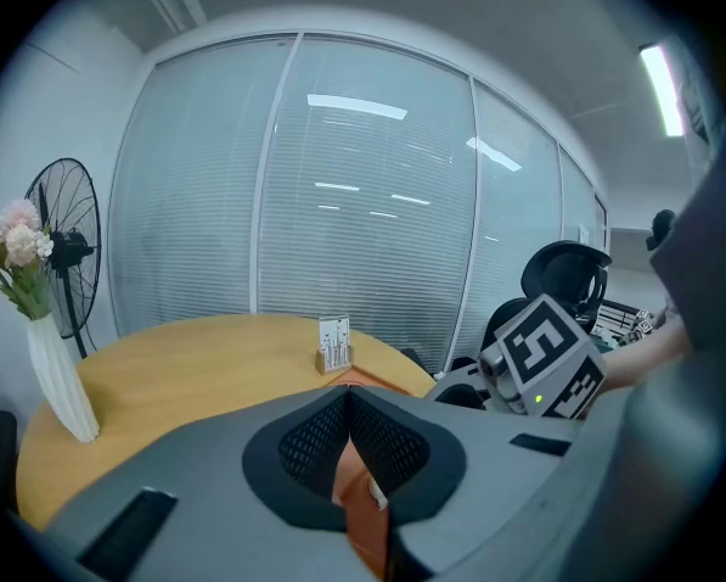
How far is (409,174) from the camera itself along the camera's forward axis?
0.80m

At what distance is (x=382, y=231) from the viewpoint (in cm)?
83.2

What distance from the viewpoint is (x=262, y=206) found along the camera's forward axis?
70.9 centimetres

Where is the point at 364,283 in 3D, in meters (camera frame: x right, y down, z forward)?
(0.006, -0.037, 0.864)

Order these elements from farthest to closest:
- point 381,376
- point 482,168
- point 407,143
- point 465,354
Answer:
point 465,354
point 482,168
point 407,143
point 381,376

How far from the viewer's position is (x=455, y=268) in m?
0.94

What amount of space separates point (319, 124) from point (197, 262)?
2.868ft

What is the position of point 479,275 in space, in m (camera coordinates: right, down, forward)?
(0.683, -0.088, 0.978)

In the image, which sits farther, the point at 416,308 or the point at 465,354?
the point at 465,354

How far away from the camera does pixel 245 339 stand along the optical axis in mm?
536

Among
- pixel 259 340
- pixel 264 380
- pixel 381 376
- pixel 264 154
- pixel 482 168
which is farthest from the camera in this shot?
pixel 482 168

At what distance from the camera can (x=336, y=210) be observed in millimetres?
775

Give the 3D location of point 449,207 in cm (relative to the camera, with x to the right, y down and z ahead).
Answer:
(45.4, -43.5, 86.8)

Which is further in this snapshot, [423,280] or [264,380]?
[423,280]

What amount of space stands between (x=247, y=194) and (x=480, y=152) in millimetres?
1285

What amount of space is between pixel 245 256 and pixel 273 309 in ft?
0.92

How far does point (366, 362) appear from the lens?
0.53m

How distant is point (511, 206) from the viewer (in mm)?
942

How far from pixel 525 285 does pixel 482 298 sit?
0.71 meters

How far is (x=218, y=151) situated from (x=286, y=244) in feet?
1.94

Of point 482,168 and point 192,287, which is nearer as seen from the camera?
point 192,287

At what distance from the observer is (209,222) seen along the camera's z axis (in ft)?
2.18

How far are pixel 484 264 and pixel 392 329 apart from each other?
26.16 inches
